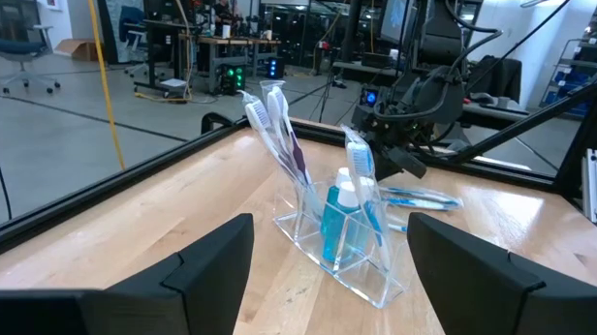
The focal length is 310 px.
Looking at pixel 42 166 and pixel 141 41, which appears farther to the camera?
pixel 141 41

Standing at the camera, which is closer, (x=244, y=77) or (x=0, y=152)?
(x=0, y=152)

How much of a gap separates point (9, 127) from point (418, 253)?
10.663 ft

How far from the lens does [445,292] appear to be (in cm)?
8.2

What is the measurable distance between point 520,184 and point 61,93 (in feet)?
13.089

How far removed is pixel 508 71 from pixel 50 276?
8.685ft

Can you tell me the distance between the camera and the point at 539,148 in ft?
9.988

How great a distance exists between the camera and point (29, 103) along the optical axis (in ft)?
9.709

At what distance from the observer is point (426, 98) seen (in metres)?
0.408

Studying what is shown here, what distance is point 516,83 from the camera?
2.231 m

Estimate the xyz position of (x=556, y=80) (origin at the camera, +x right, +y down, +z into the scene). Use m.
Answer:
(2.928, -0.984, 3.506)

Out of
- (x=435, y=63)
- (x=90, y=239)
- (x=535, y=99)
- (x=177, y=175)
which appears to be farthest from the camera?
(x=535, y=99)

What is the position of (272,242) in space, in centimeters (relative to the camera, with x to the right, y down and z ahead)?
(-3.1, 9.0, 37.8)

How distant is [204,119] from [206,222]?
16.38 inches

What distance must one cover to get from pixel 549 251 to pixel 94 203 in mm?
614

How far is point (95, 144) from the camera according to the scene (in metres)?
2.283

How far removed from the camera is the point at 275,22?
398.2cm

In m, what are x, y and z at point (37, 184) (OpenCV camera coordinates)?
(-1.456, 0.095, 1.736)

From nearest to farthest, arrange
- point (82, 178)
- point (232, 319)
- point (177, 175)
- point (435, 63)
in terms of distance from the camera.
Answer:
point (232, 319)
point (435, 63)
point (177, 175)
point (82, 178)

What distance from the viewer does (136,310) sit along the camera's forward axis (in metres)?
0.045

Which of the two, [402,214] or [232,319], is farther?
[402,214]

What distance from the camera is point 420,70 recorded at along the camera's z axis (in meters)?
0.440

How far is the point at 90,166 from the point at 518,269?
236.7 cm
